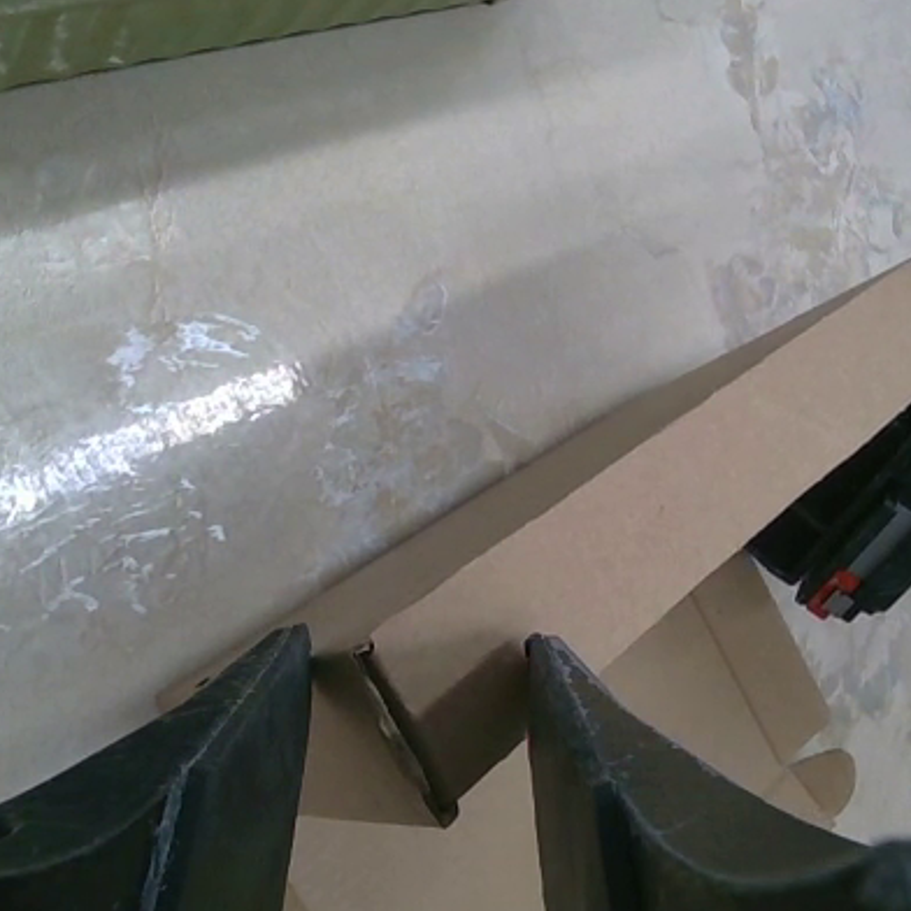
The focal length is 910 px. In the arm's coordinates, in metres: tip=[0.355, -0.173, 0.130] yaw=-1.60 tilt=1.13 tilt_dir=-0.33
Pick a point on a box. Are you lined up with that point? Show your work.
Box: at (707, 482)
Where the gripper would land if it went straight down: (415, 649)
Offset right in the image: about 0.061 m
Offset up in the image: about 0.035 m
Image right, in the arm's axes = (cos(yaw), sin(yaw)) = (cos(-1.60), sin(-1.60)) = (-0.029, -1.000)
Image up, in the arm's axes = (-sin(yaw), cos(yaw)) = (1.000, -0.029)
Move = offset right * image right + offset up * image up = 0.061 * (-0.029, -1.000) + 0.035 * (1.000, -0.029) = (0.033, -0.062) m
Target = tip + move = (0.355, -0.173) + (0.033, -0.062) = (0.388, -0.235) m
Distance to move = sqrt(0.033^2 + (-0.062)^2) = 0.070 m
Lined up (within 0.02 m)? 0.070 >= 0.02, so no
